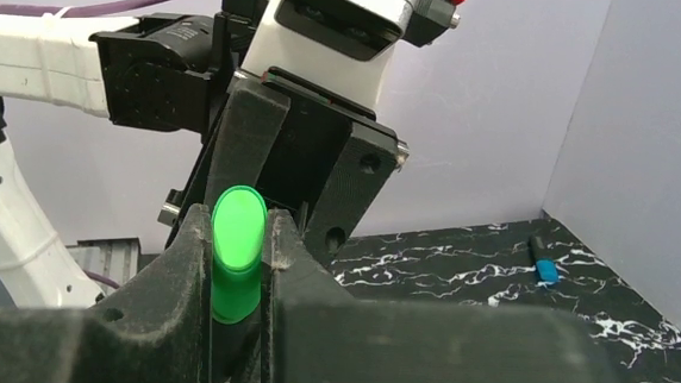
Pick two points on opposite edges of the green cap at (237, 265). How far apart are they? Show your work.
Real size ≈ 3.4 cm
Edge pixels: (237, 321), (239, 186)
Apparent size = √((239 − 237)² + (321 − 186)²) = 135 px
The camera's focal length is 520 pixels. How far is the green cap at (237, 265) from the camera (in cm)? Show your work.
Distance = focal length × real size / apparent size = 520 × 3.4 / 135 = 13.1 cm
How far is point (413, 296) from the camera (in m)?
0.727
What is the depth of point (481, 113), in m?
0.842
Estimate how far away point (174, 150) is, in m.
0.765
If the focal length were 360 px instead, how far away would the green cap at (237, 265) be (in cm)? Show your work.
Distance = focal length × real size / apparent size = 360 × 3.4 / 135 = 9.1 cm
